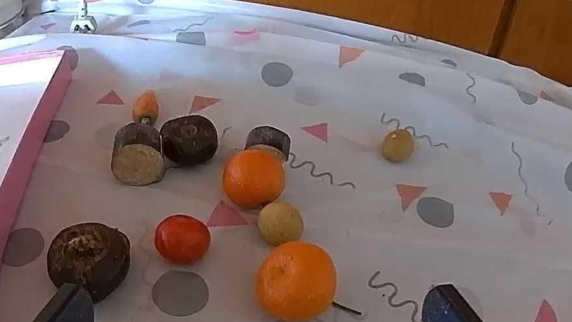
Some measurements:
What would you say the width of the red fruit is? Use m. A rough figure will do. Answer: 0.03 m
